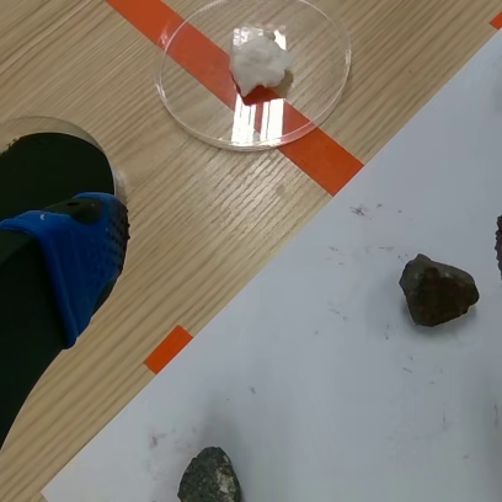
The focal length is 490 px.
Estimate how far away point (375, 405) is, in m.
0.175
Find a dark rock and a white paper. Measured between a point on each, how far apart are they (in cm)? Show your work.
Dark rock: at (439, 289), depth ~ 16.7 cm
White paper: at (332, 400), depth ~ 17.6 cm
Difference in the image plane ~ 5.5 cm
Depth difference = 17.6 - 16.7 = 0.9 cm
Distance = sqrt(difference in the image plane**2 + depth difference**2) = sqrt(5.5**2 + 0.9**2) = 5.6 cm
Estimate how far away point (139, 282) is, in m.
0.199
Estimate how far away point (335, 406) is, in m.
0.176
